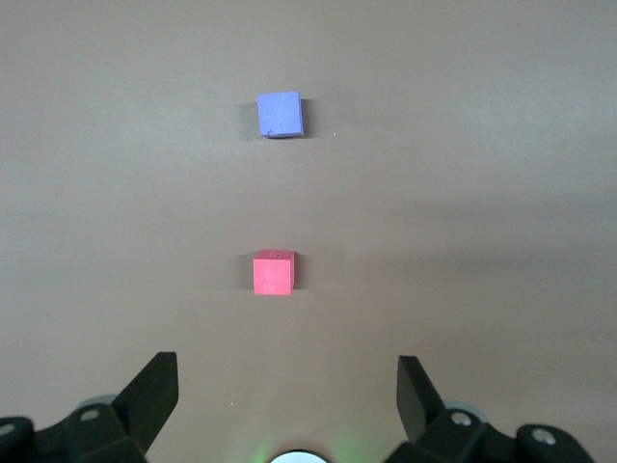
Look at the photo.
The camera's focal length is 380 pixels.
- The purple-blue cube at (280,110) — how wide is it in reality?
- about 6.3 cm
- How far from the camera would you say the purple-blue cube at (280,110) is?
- about 54.8 cm
